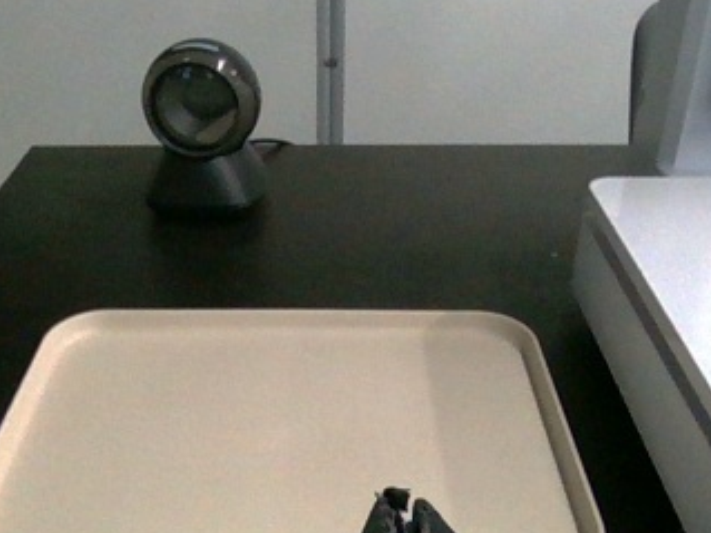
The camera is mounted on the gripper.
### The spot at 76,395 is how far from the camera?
508 millimeters

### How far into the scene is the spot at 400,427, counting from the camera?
488 millimeters

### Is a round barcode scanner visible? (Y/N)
Y

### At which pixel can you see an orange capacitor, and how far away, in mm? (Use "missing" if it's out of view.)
missing

